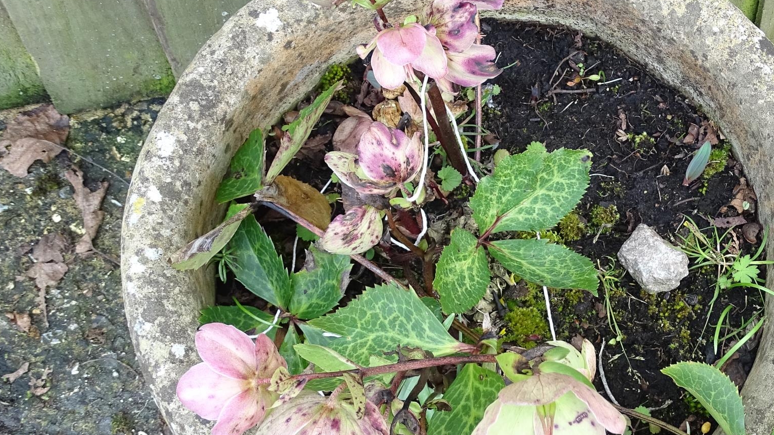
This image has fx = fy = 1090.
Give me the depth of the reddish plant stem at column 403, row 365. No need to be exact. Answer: 57 cm
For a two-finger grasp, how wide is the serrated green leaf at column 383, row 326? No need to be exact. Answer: 4 cm
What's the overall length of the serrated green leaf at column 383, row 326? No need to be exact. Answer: 8 cm
